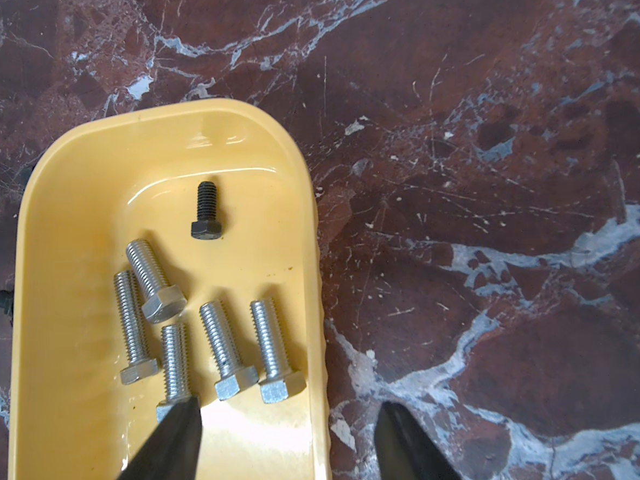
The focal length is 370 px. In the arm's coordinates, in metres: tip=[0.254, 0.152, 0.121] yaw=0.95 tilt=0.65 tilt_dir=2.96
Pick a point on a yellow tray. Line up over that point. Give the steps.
Yellow tray: at (111, 189)
Where the gripper would land: (327, 363)
Offset right in the image ≈ -0.150 m
Offset up in the image ≈ 0.078 m
Image right, in the arm's axes = (cos(yaw), sin(yaw)) = (cos(0.95), sin(0.95)) = (0.582, 0.813)
Image up, in the arm's axes = (-sin(yaw), cos(yaw)) = (-0.813, 0.582)
Move = offset right · image right + offset up · image up = -0.150 · (0.582, 0.813) + 0.078 · (-0.813, 0.582) = (-0.151, -0.077) m
New position = tip + move = (0.254, 0.152) + (-0.151, -0.077) = (0.103, 0.075) m
Length of the move = √((-0.151)² + (-0.077)²) = 0.169 m
Lined up before moving (within 0.02 m)? 0.169 ≥ 0.02, so no
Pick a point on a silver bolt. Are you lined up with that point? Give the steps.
Silver bolt: at (165, 300)
Where the gripper would land: (327, 363)
Offset right in the image ≈ -0.105 m
Offset up in the image ≈ 0.015 m
Image right, in the arm's axes = (cos(yaw), sin(yaw)) = (cos(0.95), sin(0.95)) = (0.582, 0.813)
Image up, in the arm's axes = (-sin(yaw), cos(yaw)) = (-0.813, 0.582)
Move = offset right · image right + offset up · image up = -0.105 · (0.582, 0.813) + 0.015 · (-0.813, 0.582) = (-0.073, -0.077) m
New position = tip + move = (0.254, 0.152) + (-0.073, -0.077) = (0.181, 0.075) m
Length of the move = √((-0.073)² + (-0.077)²) = 0.106 m
Lined up (within 0.02 m)? 0.106 ≥ 0.02, so no
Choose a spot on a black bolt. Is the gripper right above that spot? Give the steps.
Black bolt: at (205, 230)
Where the gripper would land: (327, 363)
Offset right in the image ≈ -0.082 m
Offset up in the image ≈ 0.053 m
Image right, in the arm's axes = (cos(yaw), sin(yaw)) = (cos(0.95), sin(0.95)) = (0.582, 0.813)
Image up, in the arm's axes = (-sin(yaw), cos(yaw)) = (-0.813, 0.582)
Move = offset right · image right + offset up · image up = -0.082 · (0.582, 0.813) + 0.053 · (-0.813, 0.582) = (-0.091, -0.036) m
New position = tip + move = (0.254, 0.152) + (-0.091, -0.036) = (0.163, 0.116) m
Length of the move = √((-0.091)² + (-0.036)²) = 0.098 m
Lined up (within 0.02 m)? 0.098 ≥ 0.02, so no
